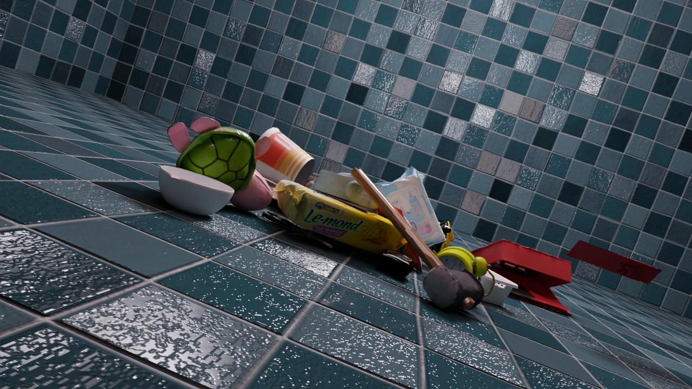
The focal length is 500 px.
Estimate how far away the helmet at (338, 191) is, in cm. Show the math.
Edge pixels: (308, 178), (377, 205)
Real span ≈ 16.8 cm
Span in pixels = √((377 − 308)² + (205 − 178)²) = 74 px
Distance from the camera = focal length × real span / span in pixels = 500 × 16.8 / 74 = 113.5 cm
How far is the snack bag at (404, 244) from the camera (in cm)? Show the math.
Edge pixels: (377, 207), (420, 272)
Real span ≈ 15.8 cm
Span in pixels = √((420 − 377)² + (272 − 207)²) = 78 px
Distance from the camera = focal length × real span / span in pixels = 500 × 15.8 / 78 = 101.3 cm
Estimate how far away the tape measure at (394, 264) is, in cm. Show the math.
Edge pixels: (377, 255), (410, 272)
Real span ≈ 6.6 cm
Span in pixels = √((410 − 377)² + (272 − 255)²) = 37 px
Distance from the camera = focal length × real span / span in pixels = 500 × 6.6 / 37 = 89.2 cm
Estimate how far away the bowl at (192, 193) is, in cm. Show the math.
Edge pixels: (158, 173), (232, 196)
Real span ≈ 11.9 cm
Span in pixels = √((232 − 158)² + (196 − 173)²) = 77 px
Distance from the camera = focal length × real span / span in pixels = 500 × 11.9 / 77 = 77.3 cm
